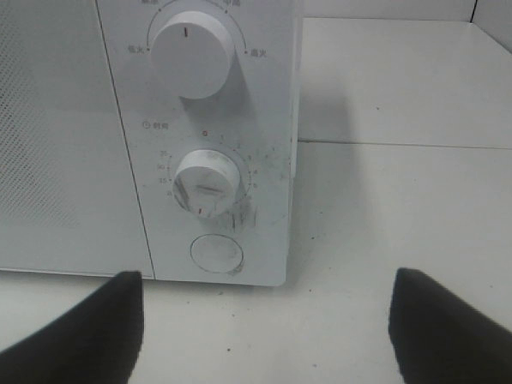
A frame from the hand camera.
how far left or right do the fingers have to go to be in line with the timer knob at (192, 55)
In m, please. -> left by 0.033 m
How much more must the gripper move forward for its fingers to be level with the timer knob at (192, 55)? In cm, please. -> approx. 10.9 cm
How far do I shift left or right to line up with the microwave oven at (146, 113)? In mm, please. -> left by 64 mm
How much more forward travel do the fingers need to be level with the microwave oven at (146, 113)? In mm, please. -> approx. 136 mm
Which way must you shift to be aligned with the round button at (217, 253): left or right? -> left
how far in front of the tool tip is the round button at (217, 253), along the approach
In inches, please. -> approx. 6.1 in
